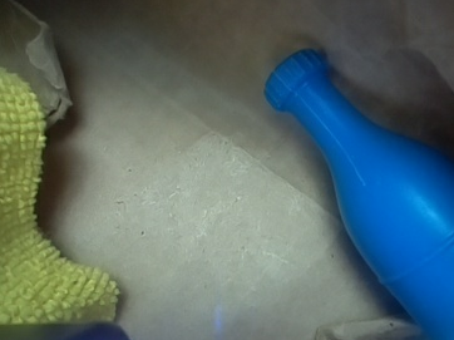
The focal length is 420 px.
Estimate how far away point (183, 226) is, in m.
0.116
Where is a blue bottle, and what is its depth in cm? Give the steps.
Pixel: (428, 230)
Opposite edges: (353, 238), (448, 160)
Size in pixels = sqrt((448 - 353)^2 + (238 - 160)^2) = 123 px
Physical size: about 3.0 cm
Depth = focal length * physical size / size in pixels = 420 * 3.0 / 123 = 10.2 cm
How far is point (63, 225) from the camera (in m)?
0.111
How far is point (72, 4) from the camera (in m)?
0.120
